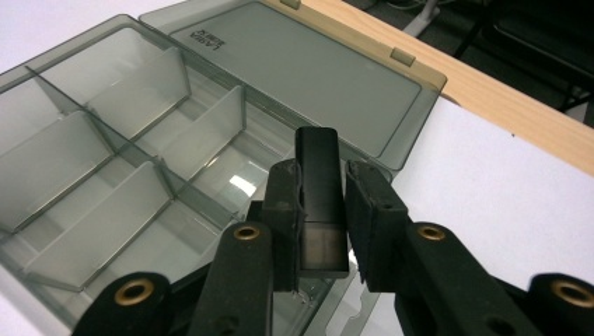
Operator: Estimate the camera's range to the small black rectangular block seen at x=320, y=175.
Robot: 9.7 centimeters
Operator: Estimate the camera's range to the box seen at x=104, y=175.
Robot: 17.6 centimeters
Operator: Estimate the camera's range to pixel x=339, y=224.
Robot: 8.8 centimeters
